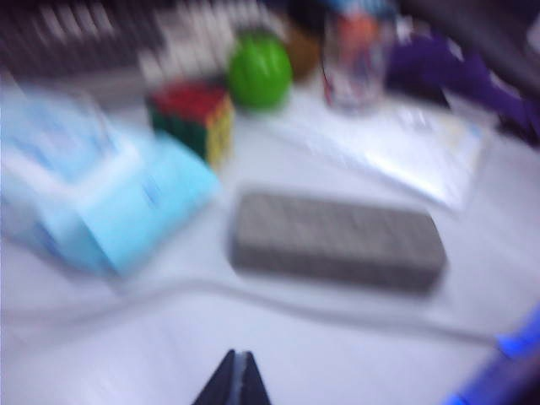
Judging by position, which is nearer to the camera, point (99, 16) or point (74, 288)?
point (74, 288)

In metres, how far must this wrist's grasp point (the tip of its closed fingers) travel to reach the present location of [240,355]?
0.150

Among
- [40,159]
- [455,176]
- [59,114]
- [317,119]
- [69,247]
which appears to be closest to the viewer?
[69,247]

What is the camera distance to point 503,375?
9.66 inches

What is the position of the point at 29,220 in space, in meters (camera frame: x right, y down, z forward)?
(-0.170, 0.012, 0.264)

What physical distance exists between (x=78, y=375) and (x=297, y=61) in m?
0.417

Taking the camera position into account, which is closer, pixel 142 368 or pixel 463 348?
pixel 142 368

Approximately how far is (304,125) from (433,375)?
0.992ft

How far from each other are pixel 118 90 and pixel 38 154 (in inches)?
5.96

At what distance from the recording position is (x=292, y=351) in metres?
0.243

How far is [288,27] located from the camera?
0.656 meters

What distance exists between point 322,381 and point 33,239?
216mm

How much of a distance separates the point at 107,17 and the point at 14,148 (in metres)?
0.286

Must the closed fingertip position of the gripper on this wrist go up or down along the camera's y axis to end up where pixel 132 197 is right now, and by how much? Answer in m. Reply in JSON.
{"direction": "up", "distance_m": 0.043}

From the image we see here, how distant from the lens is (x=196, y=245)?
30.1 cm

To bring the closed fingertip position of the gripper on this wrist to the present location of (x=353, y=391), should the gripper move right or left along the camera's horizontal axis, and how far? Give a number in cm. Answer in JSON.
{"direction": "right", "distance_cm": 5.4}

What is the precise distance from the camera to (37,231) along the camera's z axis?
259 mm

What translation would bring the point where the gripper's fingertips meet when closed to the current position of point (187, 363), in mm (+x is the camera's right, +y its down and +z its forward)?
(-44, 58, 135)

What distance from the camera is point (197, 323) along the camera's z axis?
0.251 metres

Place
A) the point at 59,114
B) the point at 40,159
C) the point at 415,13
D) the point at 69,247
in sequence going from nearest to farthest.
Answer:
the point at 69,247 < the point at 40,159 < the point at 59,114 < the point at 415,13

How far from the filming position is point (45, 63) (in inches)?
16.28

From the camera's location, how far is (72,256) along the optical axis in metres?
0.259

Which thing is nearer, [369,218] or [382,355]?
[382,355]

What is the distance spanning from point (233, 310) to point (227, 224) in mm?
85

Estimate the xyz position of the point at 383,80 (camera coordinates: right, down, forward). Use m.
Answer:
(0.127, -0.146, 0.458)

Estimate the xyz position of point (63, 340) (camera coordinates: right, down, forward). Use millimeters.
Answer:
(-130, 83, 234)

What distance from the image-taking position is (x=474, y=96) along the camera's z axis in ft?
1.667
